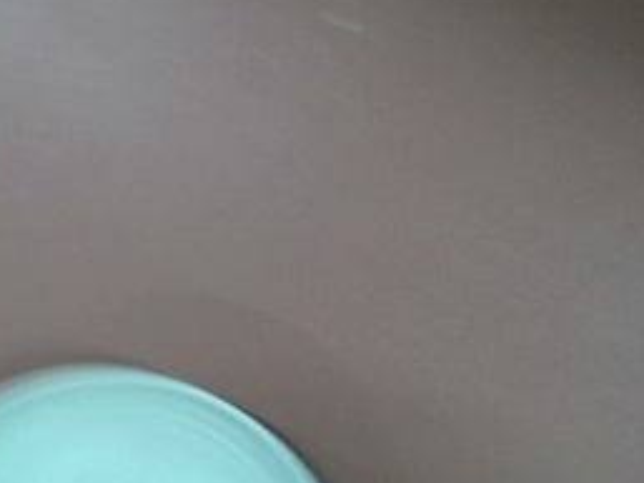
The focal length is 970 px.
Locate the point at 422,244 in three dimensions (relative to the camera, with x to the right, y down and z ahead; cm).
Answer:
(4.1, 0.1, 42.0)

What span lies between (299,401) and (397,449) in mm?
46

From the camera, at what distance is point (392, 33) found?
0.417 meters

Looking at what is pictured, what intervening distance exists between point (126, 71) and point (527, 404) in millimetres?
221

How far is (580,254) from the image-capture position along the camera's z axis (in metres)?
0.425

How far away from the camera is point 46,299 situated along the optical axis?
0.406 meters

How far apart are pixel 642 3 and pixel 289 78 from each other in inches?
5.91

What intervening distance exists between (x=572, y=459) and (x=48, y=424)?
0.220 metres

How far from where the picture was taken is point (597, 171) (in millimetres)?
425

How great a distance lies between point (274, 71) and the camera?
0.414 meters

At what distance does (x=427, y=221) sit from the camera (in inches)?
16.53

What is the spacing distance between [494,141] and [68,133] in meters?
0.181

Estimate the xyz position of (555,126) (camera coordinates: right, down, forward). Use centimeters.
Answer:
(9.6, -4.8, 42.3)

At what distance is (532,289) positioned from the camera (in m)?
0.424

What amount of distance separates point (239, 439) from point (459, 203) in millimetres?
135

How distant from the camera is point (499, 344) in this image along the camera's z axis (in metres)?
0.423

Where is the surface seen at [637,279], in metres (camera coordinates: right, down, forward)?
(0.130, 0.016, 0.427)

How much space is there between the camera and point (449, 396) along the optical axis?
422 millimetres
